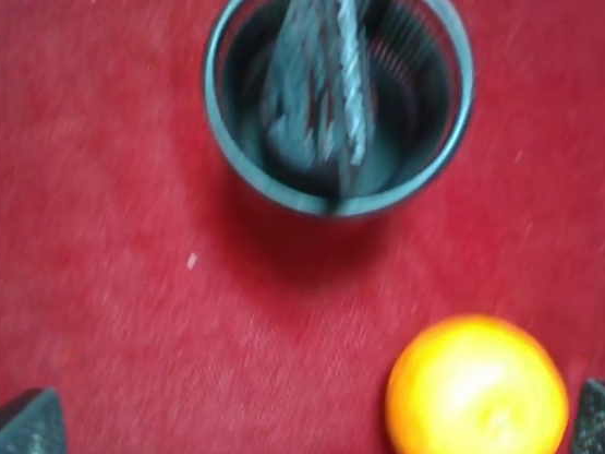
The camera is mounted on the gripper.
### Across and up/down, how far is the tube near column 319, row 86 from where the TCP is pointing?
7 millimeters right; 45 millimeters up.

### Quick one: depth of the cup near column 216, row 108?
213 millimeters.

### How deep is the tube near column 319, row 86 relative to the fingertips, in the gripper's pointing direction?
107 millimeters.

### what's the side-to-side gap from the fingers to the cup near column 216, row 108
26 millimeters left.

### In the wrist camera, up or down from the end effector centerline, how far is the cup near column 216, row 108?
37 millimeters up.

